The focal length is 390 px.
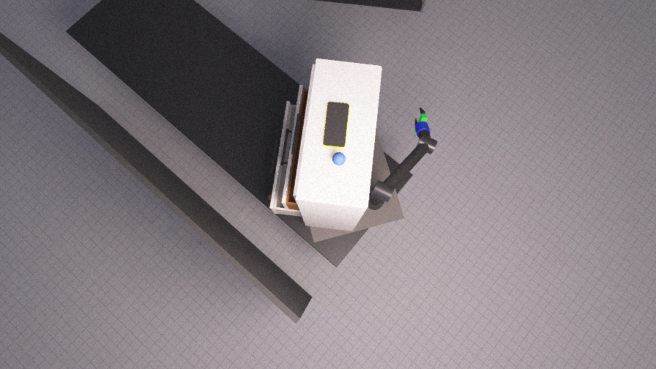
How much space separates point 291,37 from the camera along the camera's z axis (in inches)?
108.63

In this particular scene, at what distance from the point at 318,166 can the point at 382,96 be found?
1.581 meters

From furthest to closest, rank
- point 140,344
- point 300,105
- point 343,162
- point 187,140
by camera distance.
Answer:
1. point 187,140
2. point 140,344
3. point 300,105
4. point 343,162

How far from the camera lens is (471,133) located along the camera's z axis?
8.547ft

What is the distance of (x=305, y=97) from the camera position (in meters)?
1.572

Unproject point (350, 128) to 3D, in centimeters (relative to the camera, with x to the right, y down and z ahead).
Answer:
(7.3, -18.3, 126.6)

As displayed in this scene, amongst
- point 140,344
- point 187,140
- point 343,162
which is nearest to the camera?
point 343,162

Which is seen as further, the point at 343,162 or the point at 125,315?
the point at 125,315

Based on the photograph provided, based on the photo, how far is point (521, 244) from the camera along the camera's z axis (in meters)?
2.439

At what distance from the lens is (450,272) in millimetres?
2397

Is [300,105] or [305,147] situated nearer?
[305,147]

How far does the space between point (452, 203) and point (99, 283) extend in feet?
7.405

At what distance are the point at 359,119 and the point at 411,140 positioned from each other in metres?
1.396

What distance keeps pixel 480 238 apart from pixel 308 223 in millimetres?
1265

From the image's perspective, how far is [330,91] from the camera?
129.5 cm

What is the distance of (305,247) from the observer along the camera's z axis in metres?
2.424

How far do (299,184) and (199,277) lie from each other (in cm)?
146.6

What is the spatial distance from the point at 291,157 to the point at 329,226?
475 millimetres

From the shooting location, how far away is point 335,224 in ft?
5.479

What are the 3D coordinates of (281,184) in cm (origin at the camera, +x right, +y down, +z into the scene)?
(-19.8, 0.2, 165.2)

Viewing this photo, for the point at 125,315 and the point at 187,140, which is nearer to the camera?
the point at 125,315

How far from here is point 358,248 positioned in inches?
95.51

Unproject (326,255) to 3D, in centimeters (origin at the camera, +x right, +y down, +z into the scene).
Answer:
(-0.9, 33.1, 181.8)
